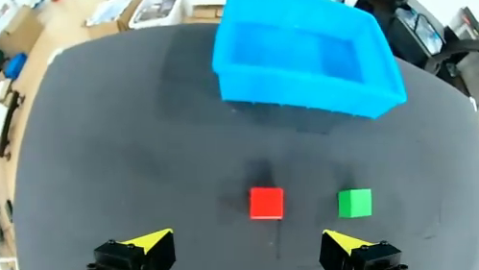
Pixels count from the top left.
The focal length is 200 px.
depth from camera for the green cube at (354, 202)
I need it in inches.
7.6in
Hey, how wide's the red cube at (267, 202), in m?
0.034m
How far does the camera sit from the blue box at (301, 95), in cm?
21.6cm
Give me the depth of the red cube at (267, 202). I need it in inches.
7.4in
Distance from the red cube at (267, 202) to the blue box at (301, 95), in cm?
12.3cm
